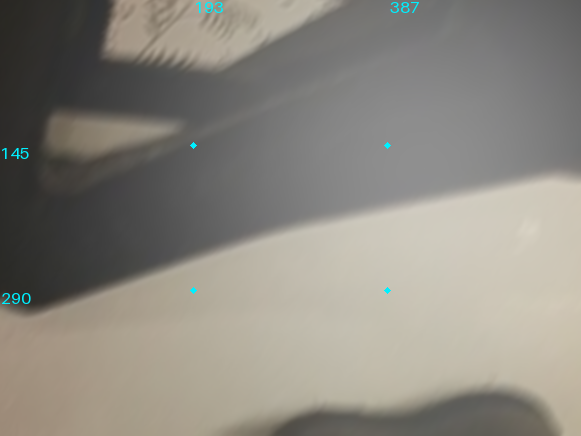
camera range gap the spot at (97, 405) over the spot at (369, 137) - 2.9 cm.
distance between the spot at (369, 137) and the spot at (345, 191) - 0.6 cm.
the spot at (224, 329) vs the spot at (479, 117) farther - The spot at (224, 329).
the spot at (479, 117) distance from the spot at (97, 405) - 6.1 cm.
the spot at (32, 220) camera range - 7.5 cm.
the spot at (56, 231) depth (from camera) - 7.5 cm.
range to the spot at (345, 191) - 6.7 cm.
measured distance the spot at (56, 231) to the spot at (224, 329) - 2.4 cm.
